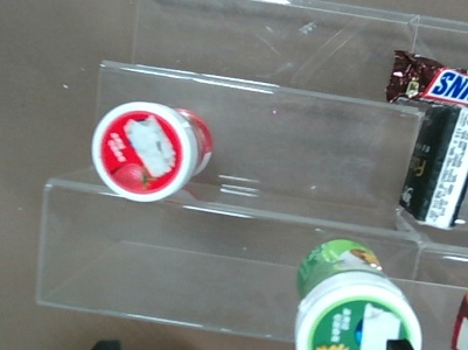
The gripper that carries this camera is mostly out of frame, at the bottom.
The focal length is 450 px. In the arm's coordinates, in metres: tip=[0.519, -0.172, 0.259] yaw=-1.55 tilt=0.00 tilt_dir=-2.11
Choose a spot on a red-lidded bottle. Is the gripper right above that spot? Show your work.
Red-lidded bottle: pixel (148, 149)
Spot straight below the gripper: (274, 211)
Error right in the picture: about -0.063 m
Error up in the picture: about 0.065 m
Picture right, in the arm's axes = (cos(yaw), sin(yaw)) = (cos(-1.55), sin(-1.55)) = (0.021, -1.000)
Picture up, in the arm's axes = (-sin(yaw), cos(yaw)) = (1.000, 0.021)
Move = error right * picture right + error up * picture up = -0.063 * (0.021, -1.000) + 0.065 * (1.000, 0.021) = (0.064, 0.064) m
Target = tip + move = (0.519, -0.172) + (0.064, 0.064) = (0.583, -0.108) m
Length of the move = sqrt(0.064^2 + 0.064^2) = 0.091 m
Lined up (within 0.02 m)? 0.091 >= 0.02, so no
